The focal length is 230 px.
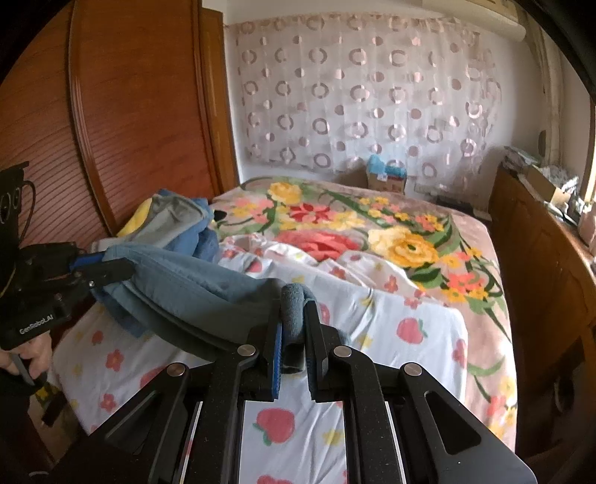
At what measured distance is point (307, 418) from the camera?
21.6 cm

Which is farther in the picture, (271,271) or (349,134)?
(349,134)

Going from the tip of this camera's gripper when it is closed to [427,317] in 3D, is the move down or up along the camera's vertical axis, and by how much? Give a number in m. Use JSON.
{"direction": "down", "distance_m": 0.079}

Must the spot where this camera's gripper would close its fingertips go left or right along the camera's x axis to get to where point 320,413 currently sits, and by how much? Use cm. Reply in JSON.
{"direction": "right", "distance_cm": 3.3}

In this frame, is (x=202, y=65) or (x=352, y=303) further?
(x=202, y=65)

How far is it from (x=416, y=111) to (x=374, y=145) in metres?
0.47

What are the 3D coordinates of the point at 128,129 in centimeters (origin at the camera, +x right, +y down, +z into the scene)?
(-66.6, -47.6, 66.6)

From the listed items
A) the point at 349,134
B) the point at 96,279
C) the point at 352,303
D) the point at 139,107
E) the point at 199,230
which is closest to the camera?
the point at 96,279

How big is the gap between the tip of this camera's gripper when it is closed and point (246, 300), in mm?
33

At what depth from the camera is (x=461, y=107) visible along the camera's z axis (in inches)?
44.13

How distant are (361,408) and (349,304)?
1.027ft

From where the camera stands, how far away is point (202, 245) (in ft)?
1.38

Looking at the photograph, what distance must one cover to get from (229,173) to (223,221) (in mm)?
1309

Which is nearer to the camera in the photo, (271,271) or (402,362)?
(402,362)

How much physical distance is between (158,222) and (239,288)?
1.005ft

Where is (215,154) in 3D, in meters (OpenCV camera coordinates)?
(-0.446, -0.537, 1.221)

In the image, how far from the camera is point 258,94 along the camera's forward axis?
5.619 feet

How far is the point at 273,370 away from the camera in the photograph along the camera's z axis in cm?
7.0

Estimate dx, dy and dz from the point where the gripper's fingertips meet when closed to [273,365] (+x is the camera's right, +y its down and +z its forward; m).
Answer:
(-0.007, 0.005, -0.057)

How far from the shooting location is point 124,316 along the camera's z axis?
28.6cm

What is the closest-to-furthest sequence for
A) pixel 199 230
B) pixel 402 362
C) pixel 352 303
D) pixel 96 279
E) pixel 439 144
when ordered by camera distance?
pixel 96 279 → pixel 402 362 → pixel 352 303 → pixel 199 230 → pixel 439 144

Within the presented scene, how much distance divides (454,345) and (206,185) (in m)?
1.33

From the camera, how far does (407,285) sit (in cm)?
53.3

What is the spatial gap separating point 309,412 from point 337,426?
39 millimetres

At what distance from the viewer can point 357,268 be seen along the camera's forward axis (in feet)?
2.17

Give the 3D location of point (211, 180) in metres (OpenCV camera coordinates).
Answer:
(-0.475, -0.392, 1.266)

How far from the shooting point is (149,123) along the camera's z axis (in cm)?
75.4
